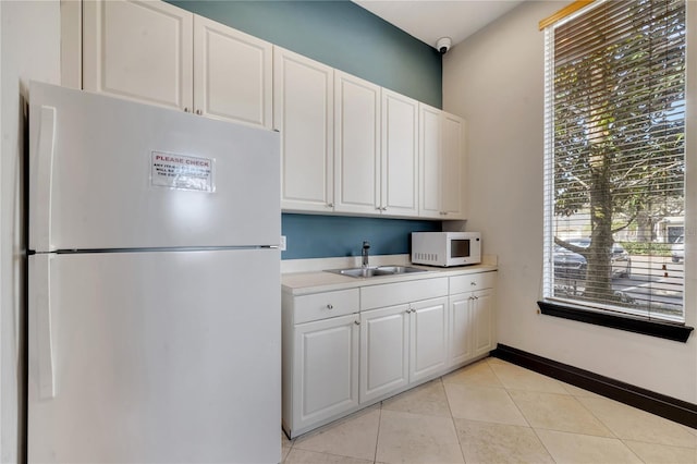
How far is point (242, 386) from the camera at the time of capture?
119cm

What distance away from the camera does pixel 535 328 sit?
2.38m

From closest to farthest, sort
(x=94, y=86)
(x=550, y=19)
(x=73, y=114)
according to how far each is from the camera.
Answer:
(x=73, y=114)
(x=94, y=86)
(x=550, y=19)

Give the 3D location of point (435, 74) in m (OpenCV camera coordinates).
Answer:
(0.91, -1.65, 3.06)

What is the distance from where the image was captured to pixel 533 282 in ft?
7.88

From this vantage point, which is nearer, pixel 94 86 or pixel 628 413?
pixel 94 86

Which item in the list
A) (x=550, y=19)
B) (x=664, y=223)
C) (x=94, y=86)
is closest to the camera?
(x=94, y=86)

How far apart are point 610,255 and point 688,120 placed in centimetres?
88

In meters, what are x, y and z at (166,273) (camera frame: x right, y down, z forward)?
(-0.64, 0.15, 1.02)

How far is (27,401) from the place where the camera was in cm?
86

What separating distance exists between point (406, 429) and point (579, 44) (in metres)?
2.91

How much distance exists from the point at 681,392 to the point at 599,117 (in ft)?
5.86

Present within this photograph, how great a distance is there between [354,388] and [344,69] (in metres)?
2.40

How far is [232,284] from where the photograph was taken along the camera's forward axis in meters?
1.16

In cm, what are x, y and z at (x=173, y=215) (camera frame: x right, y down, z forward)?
(-62, -6, 104)

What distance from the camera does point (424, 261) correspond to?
2.64 m

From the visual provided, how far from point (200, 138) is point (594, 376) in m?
2.83

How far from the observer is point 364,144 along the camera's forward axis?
2166 millimetres

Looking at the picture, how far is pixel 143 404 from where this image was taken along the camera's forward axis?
990mm

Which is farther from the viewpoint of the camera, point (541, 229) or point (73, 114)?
point (541, 229)

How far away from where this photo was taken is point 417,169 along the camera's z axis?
97.7 inches

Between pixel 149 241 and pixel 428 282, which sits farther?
pixel 428 282

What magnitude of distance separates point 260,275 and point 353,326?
2.50 ft
